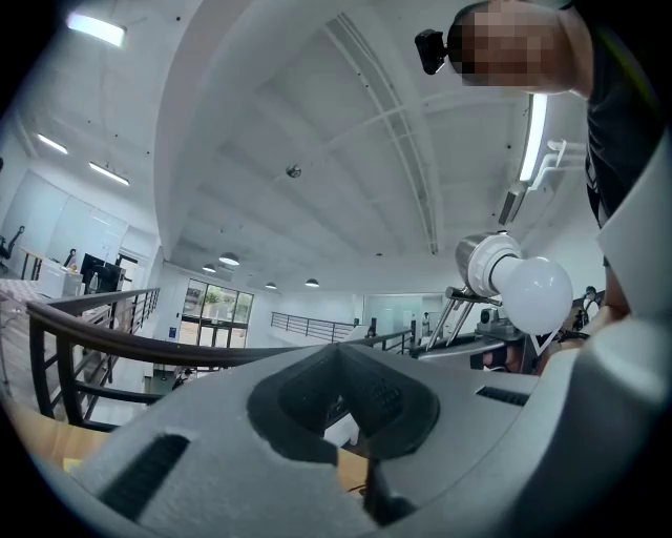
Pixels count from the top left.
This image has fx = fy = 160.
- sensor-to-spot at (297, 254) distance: 6.50 m
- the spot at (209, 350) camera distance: 0.52 m
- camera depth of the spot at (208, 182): 2.88 m
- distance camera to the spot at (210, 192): 3.21 m
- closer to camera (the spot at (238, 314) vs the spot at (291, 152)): The spot at (291, 152)
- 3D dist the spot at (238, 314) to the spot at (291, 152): 7.36 m
